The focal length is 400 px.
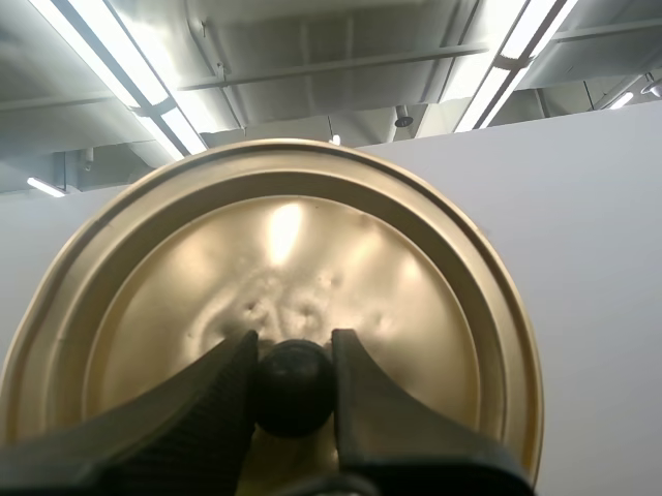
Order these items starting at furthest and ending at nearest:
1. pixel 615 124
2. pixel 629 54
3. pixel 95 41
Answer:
1. pixel 629 54
2. pixel 95 41
3. pixel 615 124

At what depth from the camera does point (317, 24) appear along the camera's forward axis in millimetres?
1052

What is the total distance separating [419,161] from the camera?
46.0cm

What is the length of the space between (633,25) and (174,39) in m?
1.472

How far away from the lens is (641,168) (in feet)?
1.464

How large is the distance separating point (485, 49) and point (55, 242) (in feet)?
4.137

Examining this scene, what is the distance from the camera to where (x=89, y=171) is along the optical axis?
1989 millimetres

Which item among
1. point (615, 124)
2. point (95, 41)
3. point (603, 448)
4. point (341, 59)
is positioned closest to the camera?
point (603, 448)

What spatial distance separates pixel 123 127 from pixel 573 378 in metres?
1.620

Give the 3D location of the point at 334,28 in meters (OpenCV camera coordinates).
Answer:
(-0.011, -0.590, 1.076)

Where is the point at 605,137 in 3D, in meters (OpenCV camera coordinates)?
(0.310, -0.127, 0.462)

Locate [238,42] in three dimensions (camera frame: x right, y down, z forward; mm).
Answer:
(-268, -548, 1070)

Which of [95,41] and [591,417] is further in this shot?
[95,41]

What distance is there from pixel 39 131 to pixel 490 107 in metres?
1.614

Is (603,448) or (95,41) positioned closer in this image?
(603,448)

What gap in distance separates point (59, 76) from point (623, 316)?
4.931ft

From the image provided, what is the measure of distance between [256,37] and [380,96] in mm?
502

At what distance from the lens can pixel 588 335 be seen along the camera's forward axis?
0.400 metres

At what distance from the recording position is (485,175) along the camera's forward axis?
0.452m

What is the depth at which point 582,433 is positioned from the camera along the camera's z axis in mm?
385

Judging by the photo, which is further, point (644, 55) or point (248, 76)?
point (644, 55)

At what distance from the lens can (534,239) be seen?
42.4 centimetres

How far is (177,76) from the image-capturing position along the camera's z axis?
1.150 metres
